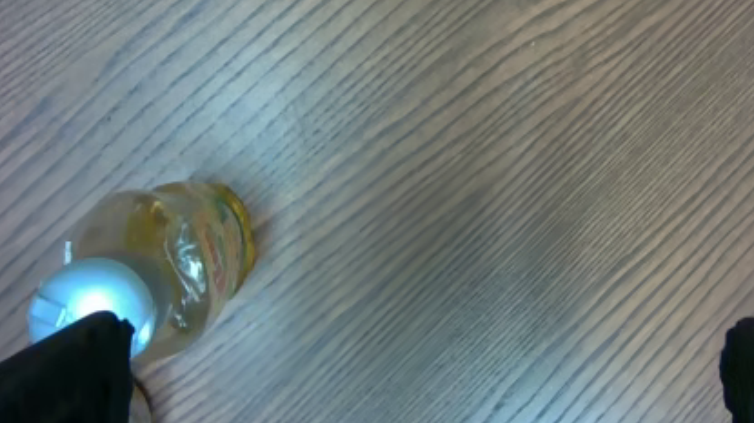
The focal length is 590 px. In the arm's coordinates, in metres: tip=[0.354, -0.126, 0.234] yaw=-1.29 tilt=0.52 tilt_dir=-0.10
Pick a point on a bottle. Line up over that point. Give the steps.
Bottle: at (158, 249)
Spot straight below the gripper: (354, 214)
Gap right in the image ≈ -0.071 m
Gap up in the image ≈ 0.001 m
Image right, in the arm's axes = (cos(yaw), sin(yaw)) = (cos(-1.29), sin(-1.29)) = (0.277, -0.961)
Image up, in the arm's axes = (-sin(yaw), cos(yaw)) = (0.961, 0.277)
Move = gap right × image right + gap up × image up = -0.071 × (0.277, -0.961) + 0.001 × (0.961, 0.277) = (-0.019, 0.069) m
New position = tip + move = (0.354, -0.126) + (-0.019, 0.069) = (0.335, -0.057) m
Distance to move = √((-0.019)² + 0.069²) = 0.072 m
Lined up already (within 0.02 m)? 0.072 ≥ 0.02, so no
